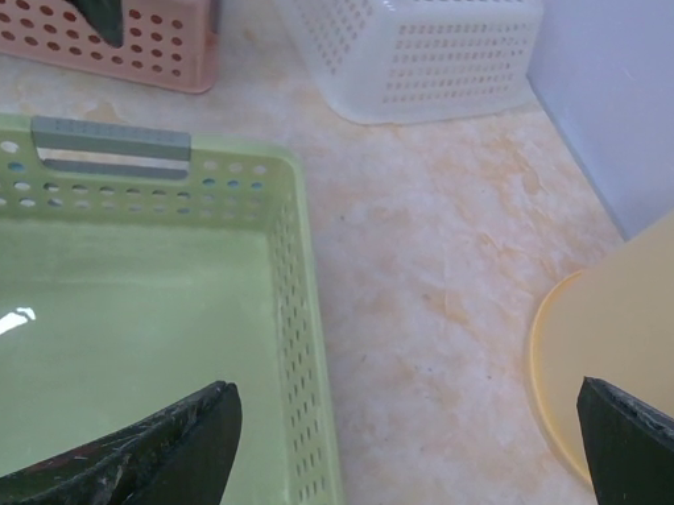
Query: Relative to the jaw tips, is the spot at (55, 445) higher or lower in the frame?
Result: lower
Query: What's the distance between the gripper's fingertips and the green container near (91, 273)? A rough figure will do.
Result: ~0.34 meters
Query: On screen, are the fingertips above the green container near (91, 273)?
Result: no
